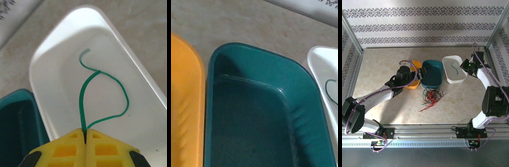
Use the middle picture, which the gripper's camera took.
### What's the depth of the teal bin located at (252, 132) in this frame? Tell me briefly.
Depth: 12.7 in.

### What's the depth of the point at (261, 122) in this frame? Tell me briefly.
Depth: 13.3 in.

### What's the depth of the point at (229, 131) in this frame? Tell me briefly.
Depth: 12.1 in.

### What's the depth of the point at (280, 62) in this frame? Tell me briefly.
Depth: 13.4 in.

